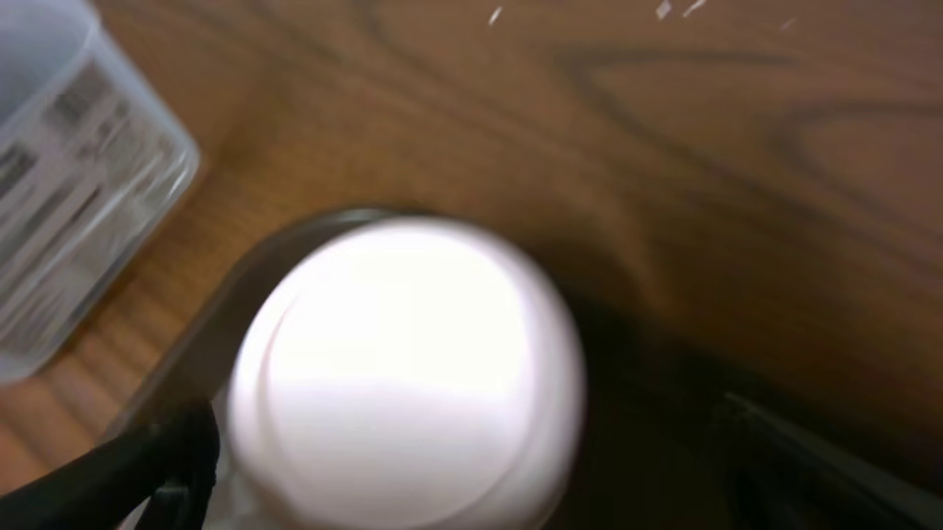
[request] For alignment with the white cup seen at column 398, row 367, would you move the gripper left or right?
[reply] left
